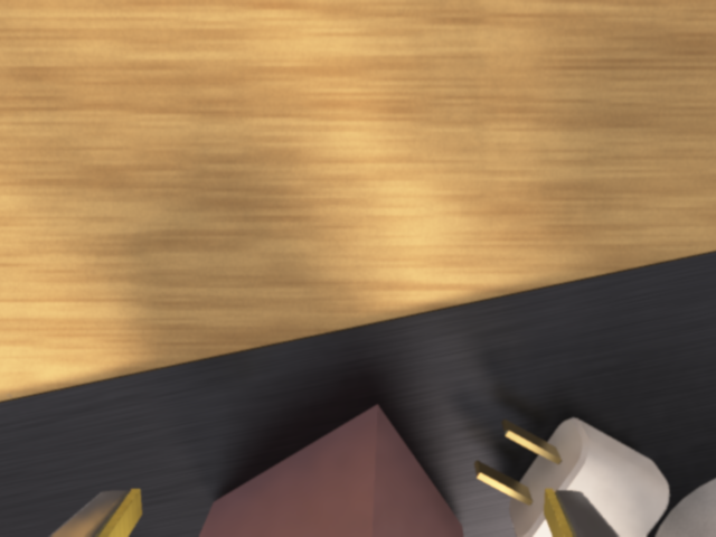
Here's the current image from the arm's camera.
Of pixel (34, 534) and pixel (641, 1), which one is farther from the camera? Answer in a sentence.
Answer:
Pixel (34, 534) lies farther out.
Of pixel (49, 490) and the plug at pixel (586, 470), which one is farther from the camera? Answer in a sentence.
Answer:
Pixel (49, 490) lies farther out.
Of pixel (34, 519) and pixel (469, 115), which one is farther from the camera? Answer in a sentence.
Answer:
Pixel (34, 519) lies farther out.
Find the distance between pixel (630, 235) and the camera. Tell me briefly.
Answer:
About 6.7 in.
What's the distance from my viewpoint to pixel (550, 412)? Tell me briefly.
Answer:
7.1 in from the camera.
